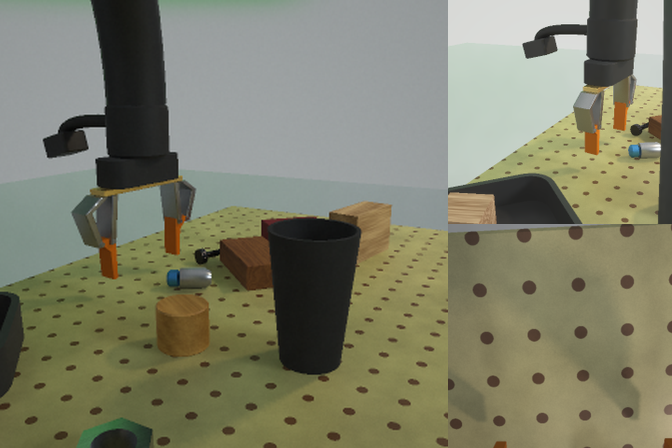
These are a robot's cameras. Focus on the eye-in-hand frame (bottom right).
- How far does the camera sit from pixel x=620, y=337?
- In this image, the depth of pixel x=620, y=337 is roughly 139 millimetres.
- How much distance separates the camera from pixel x=537, y=360?
- Pixel x=537, y=360 appears at a camera distance of 145 millimetres.
- Depth estimate for pixel x=491, y=382, please.
- From the look of it, pixel x=491, y=382 is 149 millimetres from the camera.
- what depth is pixel x=534, y=417 at
- From where the picture was taken, pixel x=534, y=417 is about 154 millimetres away.
- Tell me how far into the scene pixel x=502, y=368 sits, measured from the camera.
- The estimated depth of pixel x=502, y=368 from the camera is 147 millimetres.
- Can you tell how far pixel x=568, y=332 is from the camera?
- In this image, the depth of pixel x=568, y=332 is roughly 139 millimetres.
- Please tell me the depth of pixel x=468, y=384 as seen from the camera.
- In camera coordinates, pixel x=468, y=384 has a depth of 150 millimetres.
